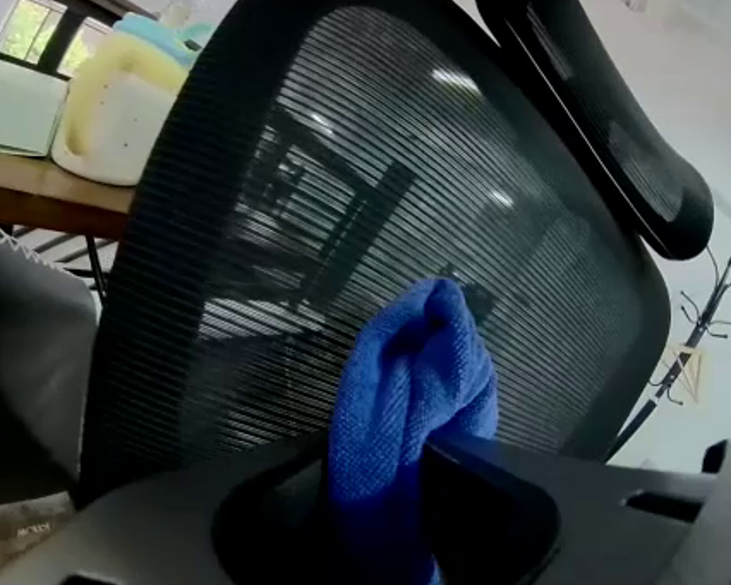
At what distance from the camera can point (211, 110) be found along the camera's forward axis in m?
0.099

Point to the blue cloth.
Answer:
(409, 366)

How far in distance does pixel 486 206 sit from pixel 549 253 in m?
0.071

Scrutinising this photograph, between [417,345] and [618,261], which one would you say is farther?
[618,261]

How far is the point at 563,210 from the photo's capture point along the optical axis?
0.548ft

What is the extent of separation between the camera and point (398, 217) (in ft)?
0.441

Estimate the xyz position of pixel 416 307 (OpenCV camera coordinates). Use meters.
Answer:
(0.018, 0.006, 0.093)

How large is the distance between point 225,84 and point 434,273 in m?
0.147

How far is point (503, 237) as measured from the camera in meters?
0.156

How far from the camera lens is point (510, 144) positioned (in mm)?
147

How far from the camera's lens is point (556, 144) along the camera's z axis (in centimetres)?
15.7

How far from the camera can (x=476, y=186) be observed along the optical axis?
0.145 meters

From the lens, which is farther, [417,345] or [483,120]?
[483,120]

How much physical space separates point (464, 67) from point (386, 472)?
218 millimetres

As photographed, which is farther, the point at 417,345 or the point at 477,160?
the point at 477,160

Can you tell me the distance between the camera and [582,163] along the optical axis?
165mm

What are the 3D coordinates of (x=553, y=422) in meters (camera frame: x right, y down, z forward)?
(0.185, 0.129, 0.203)

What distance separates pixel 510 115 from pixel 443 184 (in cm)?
8.1
